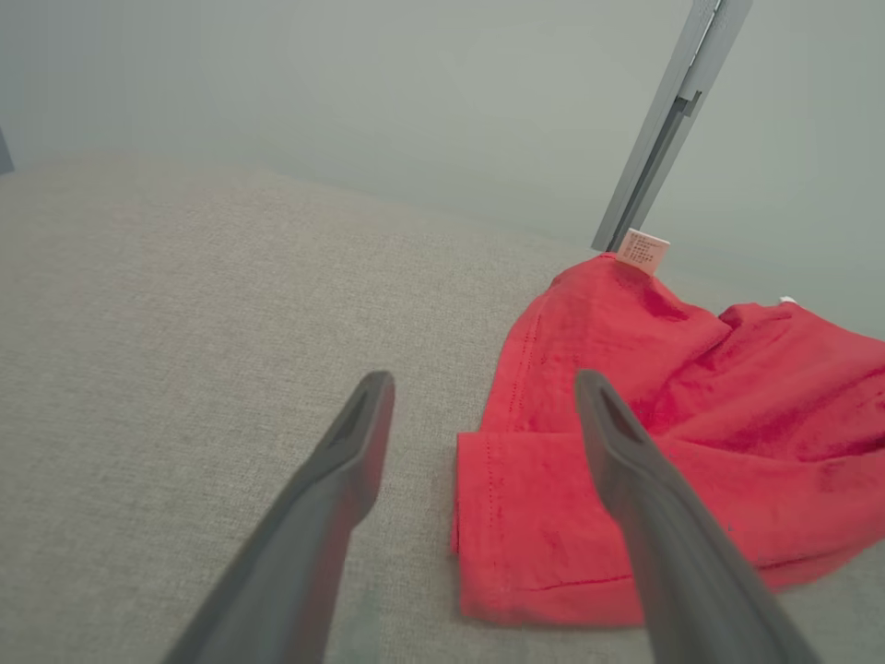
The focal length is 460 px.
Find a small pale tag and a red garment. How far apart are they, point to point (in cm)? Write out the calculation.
Small pale tag: pixel (643, 252), depth ≈ 28.3 cm
Red garment: pixel (732, 434), depth ≈ 23.2 cm
Gap across the image ≈ 10.5 cm
Depth gap = 28.3 − 23.2 = 5.1 cm
Distance = √(gap across the image² + depth gap²) = √(10.5² + 5.1²) = 11.7 cm
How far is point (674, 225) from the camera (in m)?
0.761
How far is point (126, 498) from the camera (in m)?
0.159
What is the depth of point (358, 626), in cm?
14.7
